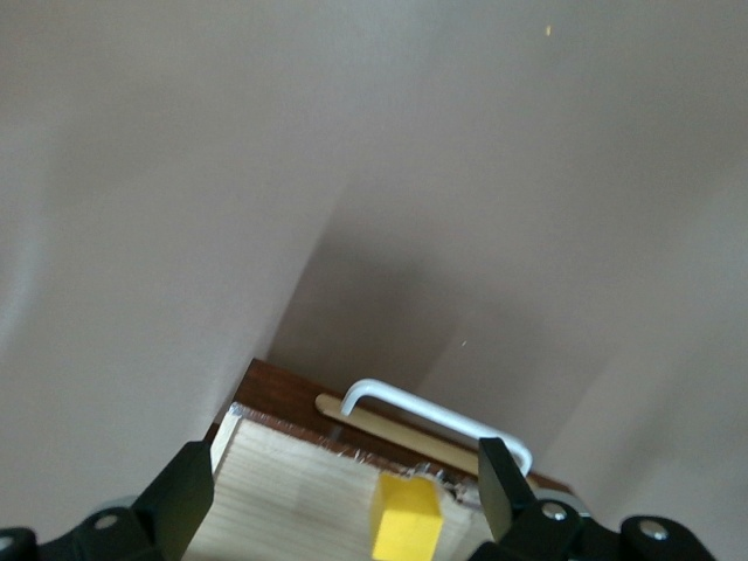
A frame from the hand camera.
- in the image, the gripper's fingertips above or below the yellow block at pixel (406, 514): above
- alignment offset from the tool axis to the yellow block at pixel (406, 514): right 3.5 centimeters, down 14.2 centimeters
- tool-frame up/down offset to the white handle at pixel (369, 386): down 4.1 centimeters
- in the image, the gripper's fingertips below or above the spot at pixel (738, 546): above
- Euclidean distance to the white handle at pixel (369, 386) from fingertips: 18.4 centimeters
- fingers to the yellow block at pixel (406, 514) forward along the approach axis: 17.0 centimeters
